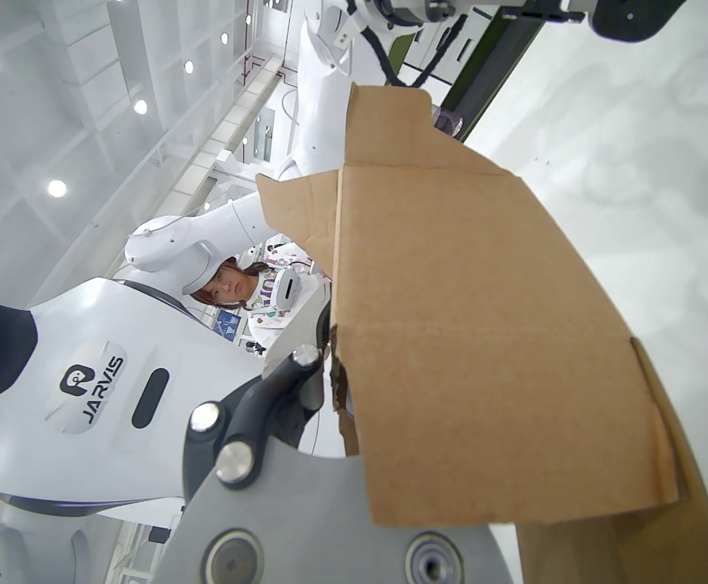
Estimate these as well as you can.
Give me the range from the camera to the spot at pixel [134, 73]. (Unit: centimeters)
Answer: 385.6 centimeters.
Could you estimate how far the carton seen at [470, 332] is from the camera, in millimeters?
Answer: 62 millimeters.
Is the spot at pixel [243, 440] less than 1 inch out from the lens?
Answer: No.
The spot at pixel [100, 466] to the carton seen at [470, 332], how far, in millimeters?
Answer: 405 millimeters.
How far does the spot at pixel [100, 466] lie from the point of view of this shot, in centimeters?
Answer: 25.8 centimeters.
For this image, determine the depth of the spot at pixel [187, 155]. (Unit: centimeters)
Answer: 537.5 centimeters.
